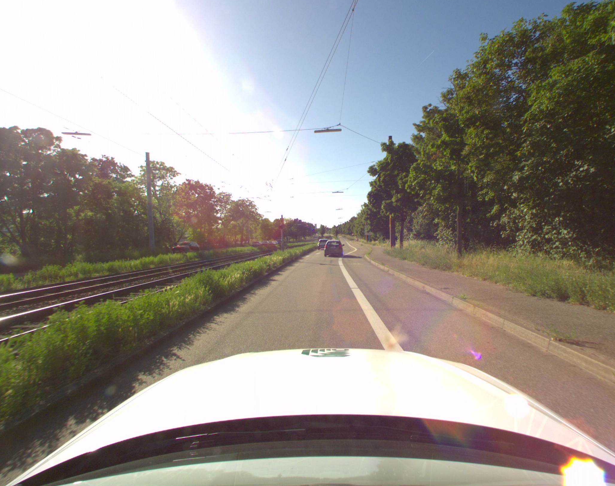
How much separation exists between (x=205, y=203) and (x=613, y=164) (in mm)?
59110

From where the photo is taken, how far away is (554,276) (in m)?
6.45

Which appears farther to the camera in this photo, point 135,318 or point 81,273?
point 81,273

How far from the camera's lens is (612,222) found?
10.1m

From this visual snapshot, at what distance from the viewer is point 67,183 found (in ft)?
86.3

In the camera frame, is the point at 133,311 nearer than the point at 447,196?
Yes

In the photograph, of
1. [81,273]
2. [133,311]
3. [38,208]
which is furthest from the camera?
[38,208]

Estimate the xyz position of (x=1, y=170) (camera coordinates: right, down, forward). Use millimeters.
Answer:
(-22870, -5419, 22919)

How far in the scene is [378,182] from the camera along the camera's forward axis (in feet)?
76.9

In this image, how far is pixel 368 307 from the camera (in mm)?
6501

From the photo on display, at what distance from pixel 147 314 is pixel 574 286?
334 inches

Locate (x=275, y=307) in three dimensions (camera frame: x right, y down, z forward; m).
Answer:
(-0.74, 1.49, 6.90)

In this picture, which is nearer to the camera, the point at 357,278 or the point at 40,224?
the point at 357,278

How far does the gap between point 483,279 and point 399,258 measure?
994 cm

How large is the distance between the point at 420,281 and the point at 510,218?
31.4 ft

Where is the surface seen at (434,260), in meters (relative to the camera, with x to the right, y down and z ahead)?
(5.73, 0.78, 12.72)

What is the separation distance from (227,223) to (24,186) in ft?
138

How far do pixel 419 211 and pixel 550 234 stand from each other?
46.3ft

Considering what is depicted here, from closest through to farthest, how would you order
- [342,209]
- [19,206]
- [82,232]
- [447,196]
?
[447,196]
[19,206]
[82,232]
[342,209]

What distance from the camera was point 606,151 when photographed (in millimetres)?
8847

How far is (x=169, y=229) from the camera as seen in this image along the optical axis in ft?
153

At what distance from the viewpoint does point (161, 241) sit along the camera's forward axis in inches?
1691

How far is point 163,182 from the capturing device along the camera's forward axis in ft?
137
